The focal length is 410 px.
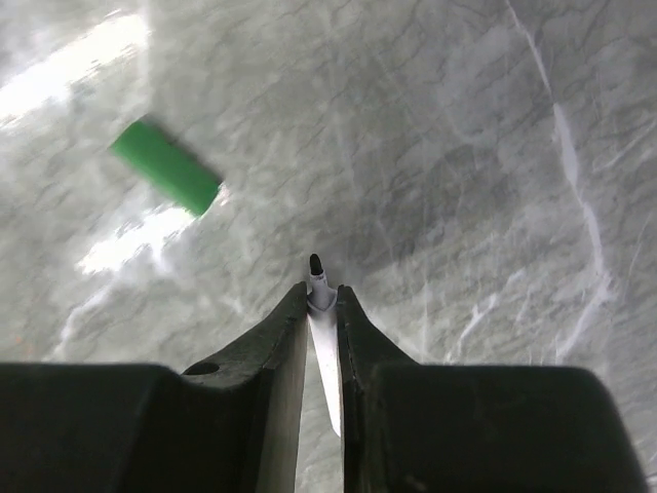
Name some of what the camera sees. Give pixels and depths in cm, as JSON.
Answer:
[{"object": "table", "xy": [463, 155], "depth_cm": 13.2}, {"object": "white dark-tipped pen", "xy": [326, 358], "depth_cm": 16.3}, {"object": "green cap", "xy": [165, 167], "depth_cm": 11.5}]

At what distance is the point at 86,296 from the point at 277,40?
11.3 centimetres

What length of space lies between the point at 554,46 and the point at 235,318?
0.143 m

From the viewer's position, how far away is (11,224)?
128 mm

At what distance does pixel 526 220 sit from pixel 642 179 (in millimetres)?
43

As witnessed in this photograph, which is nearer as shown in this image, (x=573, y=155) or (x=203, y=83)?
(x=203, y=83)

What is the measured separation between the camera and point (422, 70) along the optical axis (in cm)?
11.5

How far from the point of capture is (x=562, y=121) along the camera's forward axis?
129 millimetres

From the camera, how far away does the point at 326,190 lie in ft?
0.438

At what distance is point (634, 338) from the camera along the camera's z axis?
7.75 inches

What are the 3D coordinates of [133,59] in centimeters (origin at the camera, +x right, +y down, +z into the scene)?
(-5.4, -4.9, 10.6)

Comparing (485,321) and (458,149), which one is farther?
(485,321)

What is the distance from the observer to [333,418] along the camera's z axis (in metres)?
0.204

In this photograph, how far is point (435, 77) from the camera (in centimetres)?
11.7

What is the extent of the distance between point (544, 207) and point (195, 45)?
0.127 m

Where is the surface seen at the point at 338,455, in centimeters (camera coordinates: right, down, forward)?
(0.1, 12.0, 22.8)

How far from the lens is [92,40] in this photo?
10.2 centimetres

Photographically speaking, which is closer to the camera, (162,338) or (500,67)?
(500,67)
